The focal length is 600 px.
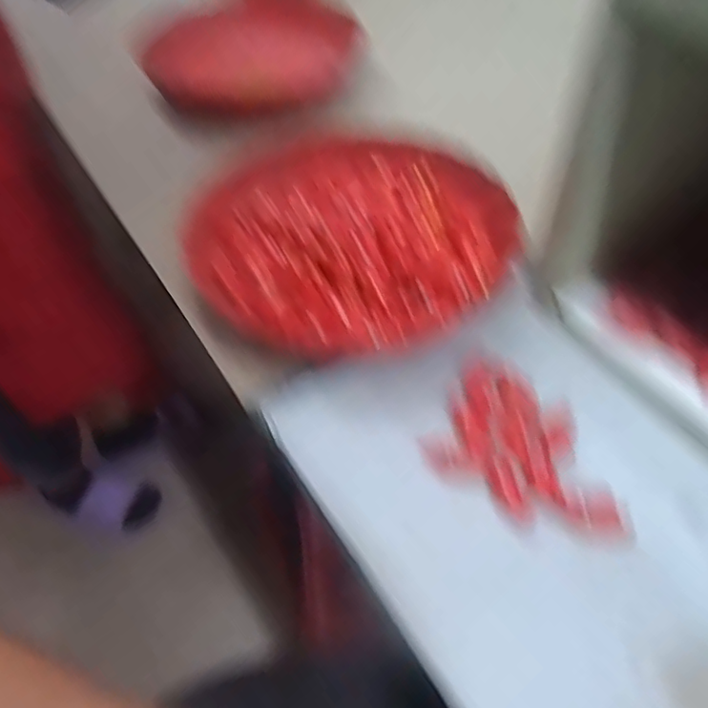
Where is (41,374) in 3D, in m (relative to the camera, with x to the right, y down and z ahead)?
(-0.391, 0.026, 0.752)

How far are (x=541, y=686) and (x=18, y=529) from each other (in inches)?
42.72

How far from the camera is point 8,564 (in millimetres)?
1109

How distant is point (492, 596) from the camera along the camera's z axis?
0.348 meters

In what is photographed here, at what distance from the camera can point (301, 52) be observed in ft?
2.804

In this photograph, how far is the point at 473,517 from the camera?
1.192 feet

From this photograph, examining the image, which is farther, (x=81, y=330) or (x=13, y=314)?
(x=81, y=330)

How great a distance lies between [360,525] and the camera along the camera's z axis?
0.369 meters

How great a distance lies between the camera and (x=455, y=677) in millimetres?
336

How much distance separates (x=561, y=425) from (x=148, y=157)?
63.1 centimetres

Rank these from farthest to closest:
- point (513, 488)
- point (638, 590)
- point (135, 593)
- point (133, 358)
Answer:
1. point (135, 593)
2. point (133, 358)
3. point (513, 488)
4. point (638, 590)

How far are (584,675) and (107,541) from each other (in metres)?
1.030

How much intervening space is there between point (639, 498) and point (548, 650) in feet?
0.336

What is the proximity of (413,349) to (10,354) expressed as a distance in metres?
0.535

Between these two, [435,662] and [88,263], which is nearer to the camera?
[435,662]

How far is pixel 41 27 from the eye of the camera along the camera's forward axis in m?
0.631

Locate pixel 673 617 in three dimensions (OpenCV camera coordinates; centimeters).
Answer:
(16.8, 13.9, 31.6)

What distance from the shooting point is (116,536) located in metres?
1.147

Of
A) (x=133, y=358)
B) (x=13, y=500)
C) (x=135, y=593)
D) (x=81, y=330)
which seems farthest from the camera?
(x=13, y=500)

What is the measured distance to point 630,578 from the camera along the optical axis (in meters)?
0.331

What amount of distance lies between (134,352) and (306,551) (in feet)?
1.183

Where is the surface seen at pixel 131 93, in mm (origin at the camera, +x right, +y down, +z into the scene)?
(-263, -308, 711)

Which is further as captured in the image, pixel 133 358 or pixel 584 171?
pixel 133 358
